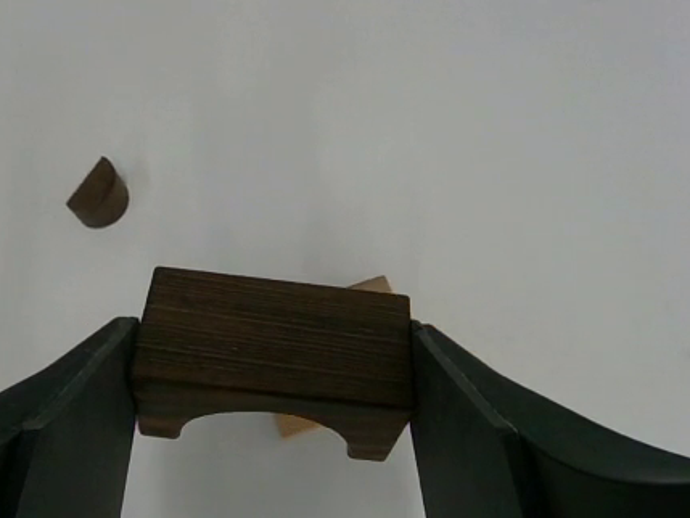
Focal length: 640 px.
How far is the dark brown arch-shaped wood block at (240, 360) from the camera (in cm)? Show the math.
Actual size ≈ 5.8 cm
Endpoints: (137, 349), (411, 380)
Apparent size = √((411 − 137)² + (380 − 349)²) = 276 px
Depth = focal length × actual size / apparent size = 640 × 5.8 / 276 = 13.4 cm
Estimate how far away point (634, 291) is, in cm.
33.7
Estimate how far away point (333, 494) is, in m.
0.309
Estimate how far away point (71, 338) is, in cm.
34.8
